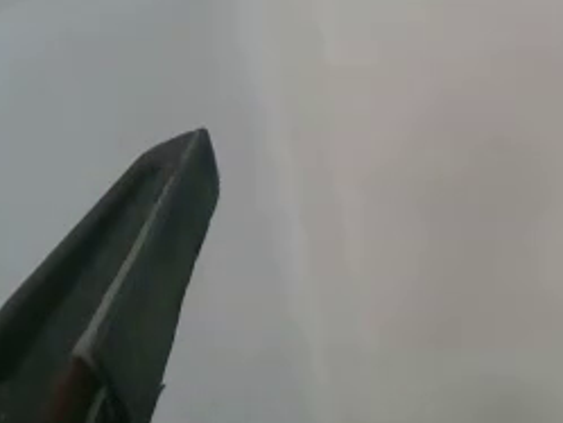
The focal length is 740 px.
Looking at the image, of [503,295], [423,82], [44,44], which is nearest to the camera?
[44,44]

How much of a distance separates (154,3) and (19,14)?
11.0 centimetres

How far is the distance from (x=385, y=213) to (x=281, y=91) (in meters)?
0.147

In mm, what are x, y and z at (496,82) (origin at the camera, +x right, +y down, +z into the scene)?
(173, -105, 575)

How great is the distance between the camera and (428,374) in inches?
30.66

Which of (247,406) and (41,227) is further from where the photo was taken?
(247,406)

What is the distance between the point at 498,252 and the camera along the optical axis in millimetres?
668

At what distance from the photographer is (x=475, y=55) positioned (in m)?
0.568

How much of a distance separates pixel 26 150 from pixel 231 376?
0.301 metres

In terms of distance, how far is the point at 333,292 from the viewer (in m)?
0.750

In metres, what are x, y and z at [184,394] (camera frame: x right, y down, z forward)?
(-0.071, 0.140, 0.596)

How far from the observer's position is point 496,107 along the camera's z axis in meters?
0.588

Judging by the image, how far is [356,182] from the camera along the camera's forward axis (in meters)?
0.669

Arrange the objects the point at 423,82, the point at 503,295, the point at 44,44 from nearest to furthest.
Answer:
the point at 44,44 → the point at 423,82 → the point at 503,295

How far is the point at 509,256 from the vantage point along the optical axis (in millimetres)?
668

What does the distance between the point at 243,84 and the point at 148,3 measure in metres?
0.136

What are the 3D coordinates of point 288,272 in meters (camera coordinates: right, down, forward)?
(0.010, 0.061, 0.752)

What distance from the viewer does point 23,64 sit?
43.8 centimetres

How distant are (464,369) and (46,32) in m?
0.526

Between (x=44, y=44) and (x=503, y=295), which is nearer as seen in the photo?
(x=44, y=44)

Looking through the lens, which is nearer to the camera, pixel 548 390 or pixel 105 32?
pixel 105 32

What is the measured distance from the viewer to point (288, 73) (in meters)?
0.629

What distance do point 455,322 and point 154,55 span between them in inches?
15.56
